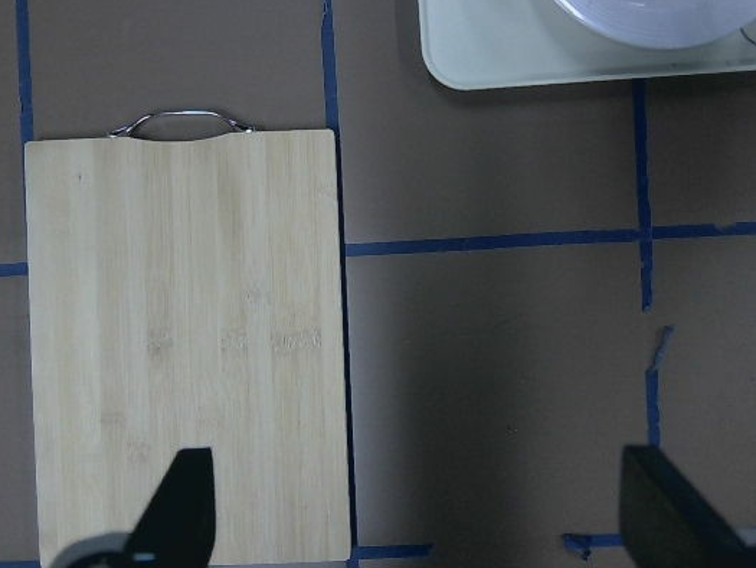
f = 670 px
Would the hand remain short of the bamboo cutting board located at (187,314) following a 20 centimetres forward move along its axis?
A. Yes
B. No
A

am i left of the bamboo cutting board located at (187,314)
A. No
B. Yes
A

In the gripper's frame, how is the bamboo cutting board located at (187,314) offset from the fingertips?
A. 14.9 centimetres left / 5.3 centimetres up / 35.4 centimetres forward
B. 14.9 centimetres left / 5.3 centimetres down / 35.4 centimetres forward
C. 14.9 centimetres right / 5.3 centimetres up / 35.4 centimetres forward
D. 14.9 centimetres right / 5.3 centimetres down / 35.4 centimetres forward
B

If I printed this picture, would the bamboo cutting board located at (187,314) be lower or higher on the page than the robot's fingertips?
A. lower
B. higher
B

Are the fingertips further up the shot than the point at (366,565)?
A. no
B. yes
B

